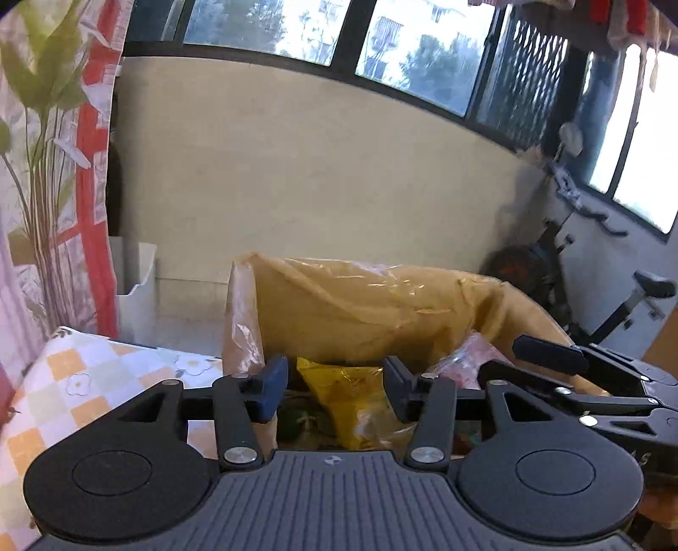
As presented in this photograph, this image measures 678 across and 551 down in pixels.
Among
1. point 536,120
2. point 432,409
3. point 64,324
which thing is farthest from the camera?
point 536,120

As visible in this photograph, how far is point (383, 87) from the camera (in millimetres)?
1185

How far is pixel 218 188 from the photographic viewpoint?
1.149 m

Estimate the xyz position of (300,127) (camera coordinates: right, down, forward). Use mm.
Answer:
(-128, -623, 1117)

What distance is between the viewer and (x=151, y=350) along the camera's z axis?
402 millimetres

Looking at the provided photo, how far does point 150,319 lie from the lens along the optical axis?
0.889m

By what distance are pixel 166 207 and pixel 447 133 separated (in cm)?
126.2

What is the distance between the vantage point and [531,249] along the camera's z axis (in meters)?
1.423

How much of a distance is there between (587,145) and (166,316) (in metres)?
2.523

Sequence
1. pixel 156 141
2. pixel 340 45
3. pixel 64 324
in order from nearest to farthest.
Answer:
pixel 64 324
pixel 156 141
pixel 340 45

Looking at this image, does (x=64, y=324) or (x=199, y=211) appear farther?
(x=199, y=211)

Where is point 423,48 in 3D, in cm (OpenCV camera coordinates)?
(42.5, -114.1, 114.9)

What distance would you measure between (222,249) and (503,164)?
147.7cm

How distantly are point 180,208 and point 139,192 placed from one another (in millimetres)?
191

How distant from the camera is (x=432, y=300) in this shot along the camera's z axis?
0.320 meters

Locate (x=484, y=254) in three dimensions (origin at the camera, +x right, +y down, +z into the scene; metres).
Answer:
(0.899, -0.205, 1.744)

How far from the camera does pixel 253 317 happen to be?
0.183 m

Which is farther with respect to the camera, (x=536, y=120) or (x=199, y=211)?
(x=536, y=120)

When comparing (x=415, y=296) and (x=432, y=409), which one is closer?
(x=432, y=409)

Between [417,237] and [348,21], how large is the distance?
1.102 meters

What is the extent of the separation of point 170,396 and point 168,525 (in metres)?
0.047

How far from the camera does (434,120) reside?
4.026 ft

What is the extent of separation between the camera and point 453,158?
53.29 inches
